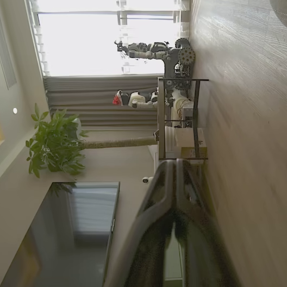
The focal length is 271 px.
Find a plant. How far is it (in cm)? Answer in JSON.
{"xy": [57, 144], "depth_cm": 378.1}
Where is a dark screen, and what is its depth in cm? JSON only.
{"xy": [65, 238], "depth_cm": 255.1}
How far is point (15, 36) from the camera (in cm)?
394.9
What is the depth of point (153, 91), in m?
4.10
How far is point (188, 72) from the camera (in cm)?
359.3
